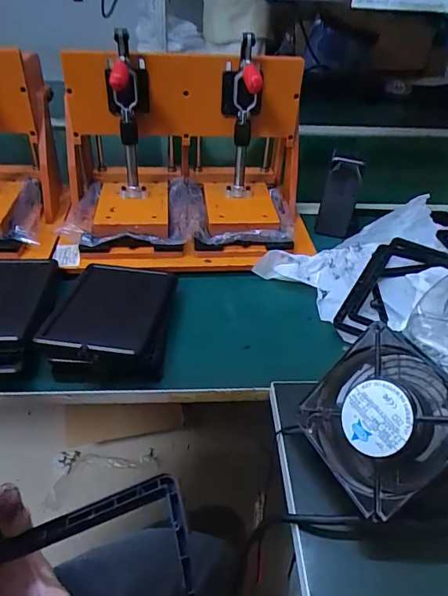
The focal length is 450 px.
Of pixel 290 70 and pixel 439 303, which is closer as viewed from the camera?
pixel 439 303

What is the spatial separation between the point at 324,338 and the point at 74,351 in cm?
29.2

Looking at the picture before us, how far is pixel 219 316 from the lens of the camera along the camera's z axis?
58.7 cm

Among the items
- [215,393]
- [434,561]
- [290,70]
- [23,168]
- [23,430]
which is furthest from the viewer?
[23,430]

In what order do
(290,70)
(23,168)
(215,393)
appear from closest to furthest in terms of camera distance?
(215,393) < (290,70) < (23,168)

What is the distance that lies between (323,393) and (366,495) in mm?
90

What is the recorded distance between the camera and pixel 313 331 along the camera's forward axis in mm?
566

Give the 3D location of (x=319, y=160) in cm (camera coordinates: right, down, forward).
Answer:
(24.8, -35.5, 116.3)

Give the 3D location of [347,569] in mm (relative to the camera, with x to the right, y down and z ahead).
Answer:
(94, 207, 342)

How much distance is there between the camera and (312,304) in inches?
23.68

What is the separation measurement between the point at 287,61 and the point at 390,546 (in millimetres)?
575

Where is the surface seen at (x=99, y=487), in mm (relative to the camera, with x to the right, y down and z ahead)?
(-335, 513, 1217)

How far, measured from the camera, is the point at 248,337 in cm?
56.0

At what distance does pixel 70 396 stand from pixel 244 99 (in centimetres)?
43.5

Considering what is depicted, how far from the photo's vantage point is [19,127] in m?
0.654

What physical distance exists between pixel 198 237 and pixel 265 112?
0.199 m

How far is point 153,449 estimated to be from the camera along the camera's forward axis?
126.5 centimetres

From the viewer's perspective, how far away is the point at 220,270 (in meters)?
0.649

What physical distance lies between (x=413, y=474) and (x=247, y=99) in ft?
1.598

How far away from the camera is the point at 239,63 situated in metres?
0.612

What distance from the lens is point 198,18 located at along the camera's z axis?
2.422 m

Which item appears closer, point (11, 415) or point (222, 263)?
point (222, 263)

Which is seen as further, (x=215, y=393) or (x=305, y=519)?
(x=215, y=393)
